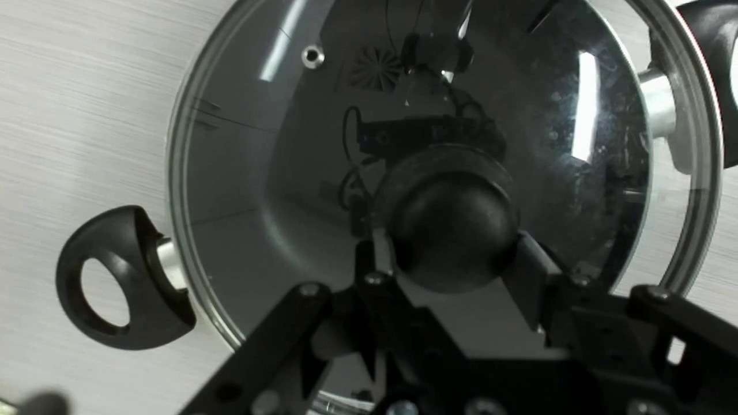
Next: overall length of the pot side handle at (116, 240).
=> 8.3 centimetres
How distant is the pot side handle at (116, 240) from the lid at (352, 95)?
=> 15.7 centimetres
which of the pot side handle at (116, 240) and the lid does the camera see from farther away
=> the pot side handle
